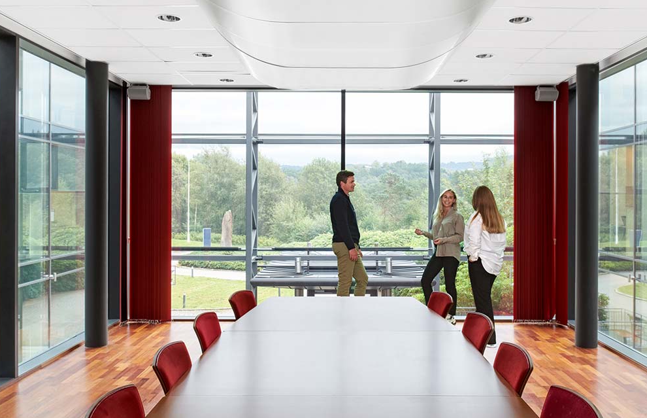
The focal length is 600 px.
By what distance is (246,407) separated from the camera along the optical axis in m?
2.17

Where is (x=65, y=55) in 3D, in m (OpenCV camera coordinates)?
(-2.52, -1.50, 5.97)

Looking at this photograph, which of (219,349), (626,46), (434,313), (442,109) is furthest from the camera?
(442,109)

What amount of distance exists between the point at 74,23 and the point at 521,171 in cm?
534

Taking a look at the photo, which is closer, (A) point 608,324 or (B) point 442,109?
(A) point 608,324

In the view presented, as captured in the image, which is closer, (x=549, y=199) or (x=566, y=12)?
(x=566, y=12)

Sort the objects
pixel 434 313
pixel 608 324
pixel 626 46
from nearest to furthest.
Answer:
pixel 434 313 → pixel 626 46 → pixel 608 324

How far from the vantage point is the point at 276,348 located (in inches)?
122

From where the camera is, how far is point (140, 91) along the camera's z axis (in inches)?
290

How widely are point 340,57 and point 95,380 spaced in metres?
3.51

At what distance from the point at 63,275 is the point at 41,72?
6.79ft

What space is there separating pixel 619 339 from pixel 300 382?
506cm

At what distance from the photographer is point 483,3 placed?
8.49 feet

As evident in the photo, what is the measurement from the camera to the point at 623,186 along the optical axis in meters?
6.24

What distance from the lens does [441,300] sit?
442 centimetres

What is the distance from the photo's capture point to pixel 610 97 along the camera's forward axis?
6607 mm

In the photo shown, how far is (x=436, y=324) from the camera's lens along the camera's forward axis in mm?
3778

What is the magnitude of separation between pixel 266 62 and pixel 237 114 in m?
4.44

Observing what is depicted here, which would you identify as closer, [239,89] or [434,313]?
[434,313]

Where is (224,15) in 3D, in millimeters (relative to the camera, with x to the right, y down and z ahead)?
(-446, -874, 2741)

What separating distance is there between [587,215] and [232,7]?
4988 millimetres

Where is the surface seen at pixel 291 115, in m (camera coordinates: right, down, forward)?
(-0.44, -1.28, 8.30)

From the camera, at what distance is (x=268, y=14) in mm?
2614
